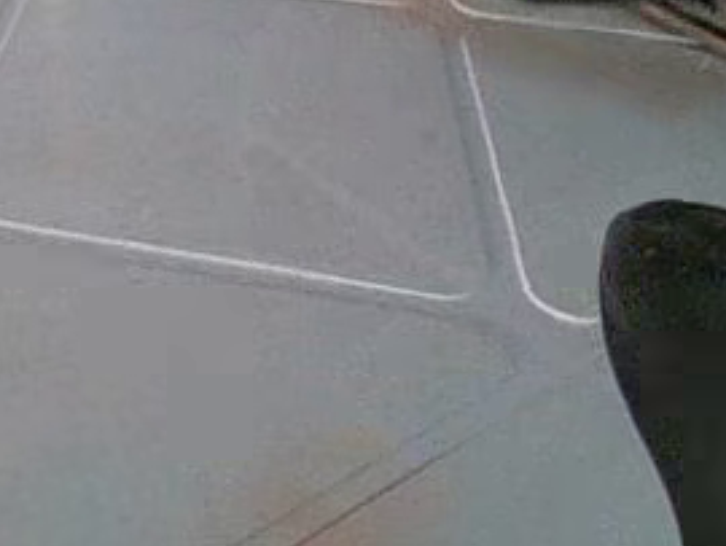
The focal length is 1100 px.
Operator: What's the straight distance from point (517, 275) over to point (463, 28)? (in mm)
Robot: approx 88mm
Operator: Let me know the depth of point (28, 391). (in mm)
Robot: About 155mm.
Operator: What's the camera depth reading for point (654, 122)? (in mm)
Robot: It's about 225mm away.
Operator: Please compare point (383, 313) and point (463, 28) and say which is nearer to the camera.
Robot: Should be point (383, 313).
